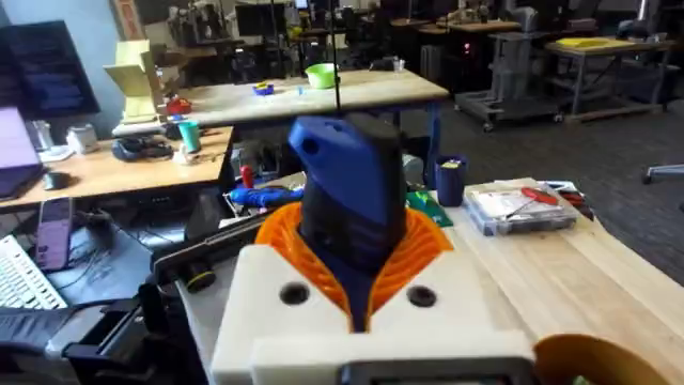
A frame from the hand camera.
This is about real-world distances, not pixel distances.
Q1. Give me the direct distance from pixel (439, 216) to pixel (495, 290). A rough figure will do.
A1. Roughly 22 centimeters

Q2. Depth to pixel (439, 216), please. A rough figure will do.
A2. Roughly 81 centimeters

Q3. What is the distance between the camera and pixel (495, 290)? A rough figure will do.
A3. Roughly 62 centimeters

